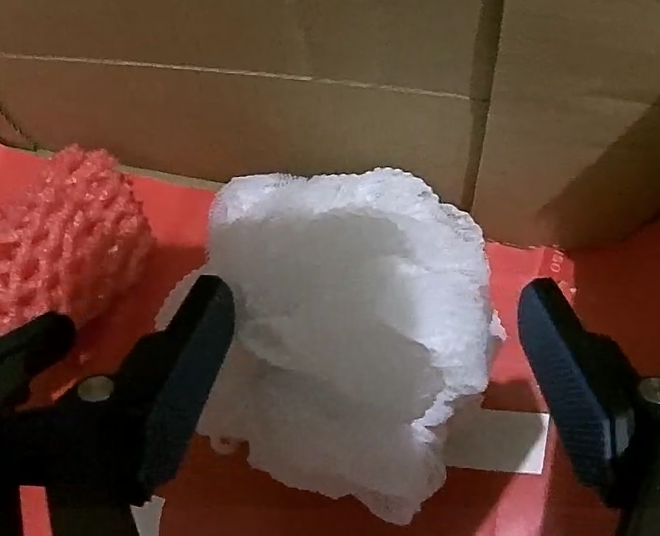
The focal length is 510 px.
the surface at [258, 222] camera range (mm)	129
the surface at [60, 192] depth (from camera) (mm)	150
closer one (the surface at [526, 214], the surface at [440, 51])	surface at [440, 51]
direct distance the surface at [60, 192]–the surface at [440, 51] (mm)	125
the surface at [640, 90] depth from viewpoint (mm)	98
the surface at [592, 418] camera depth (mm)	75
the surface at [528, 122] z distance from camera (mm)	120
